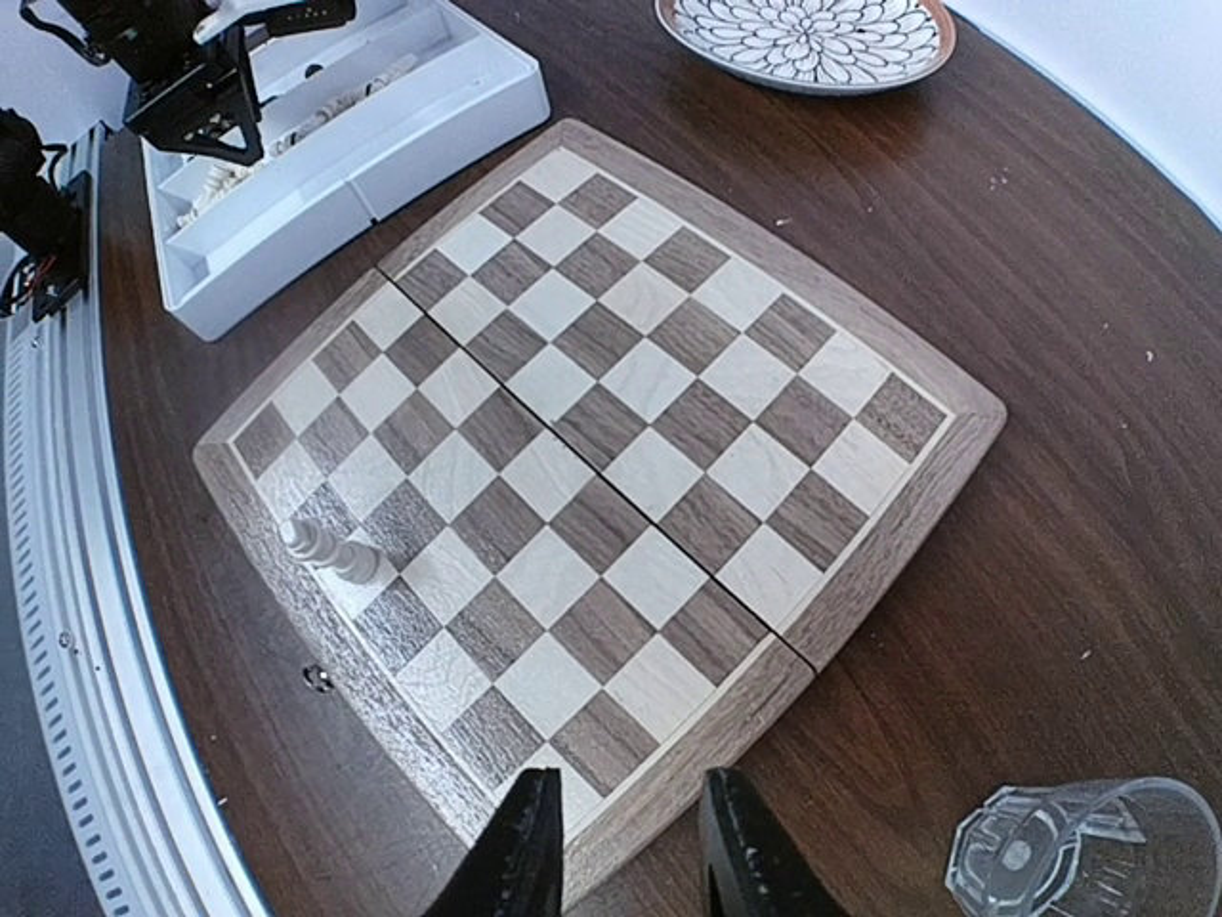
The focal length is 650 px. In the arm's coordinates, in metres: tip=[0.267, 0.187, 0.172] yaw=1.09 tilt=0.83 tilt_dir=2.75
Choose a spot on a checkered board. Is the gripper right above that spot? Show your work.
Checkered board: at (613, 457)
Going straight down, the gripper lands at: (669, 754)
Gap right in the picture ~ -0.019 m
Gap up in the picture ~ 0.116 m
Picture right, in the arm's axes = (cos(yaw), sin(yaw)) = (cos(1.09), sin(1.09)) = (0.462, 0.887)
Picture up, in the arm's axes = (-sin(yaw), cos(yaw)) = (-0.887, 0.462)
Move = gap right * picture right + gap up * picture up = -0.019 * (0.462, 0.887) + 0.116 * (-0.887, 0.462) = (-0.112, 0.037) m
Goal = tip + move = (0.267, 0.187) + (-0.112, 0.037) = (0.155, 0.224) m
Length of the move = sqrt((-0.112)**2 + 0.037**2) = 0.118 m
Lined up (within 0.02 m)? 0.118 >= 0.02, so no
